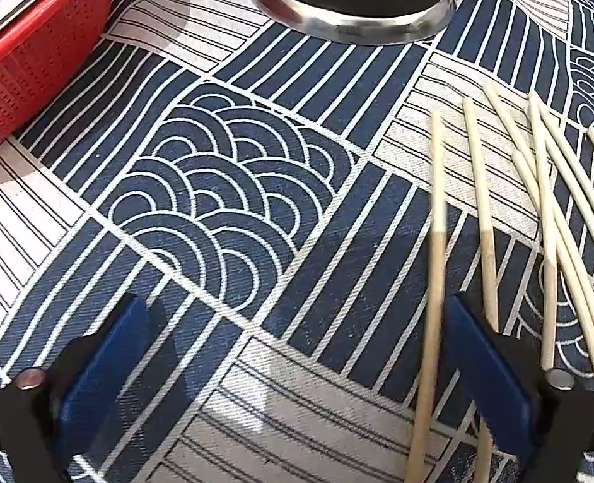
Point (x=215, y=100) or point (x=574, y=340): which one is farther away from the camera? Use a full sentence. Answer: Seen from the camera, of point (x=215, y=100) and point (x=574, y=340) the further one is point (x=215, y=100).
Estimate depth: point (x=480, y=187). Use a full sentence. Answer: Seen from the camera, point (x=480, y=187) lies at a depth of 13.5 cm.
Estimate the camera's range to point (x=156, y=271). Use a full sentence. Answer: In camera coordinates, point (x=156, y=271) has a depth of 12.5 cm.
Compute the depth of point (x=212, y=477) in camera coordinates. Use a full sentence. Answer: Seen from the camera, point (x=212, y=477) lies at a depth of 10.2 cm.
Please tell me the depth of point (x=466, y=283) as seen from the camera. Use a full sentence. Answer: The range from the camera to point (x=466, y=283) is 12.4 cm.
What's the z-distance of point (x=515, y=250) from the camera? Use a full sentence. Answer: The distance between the lens and point (x=515, y=250) is 12.8 cm.
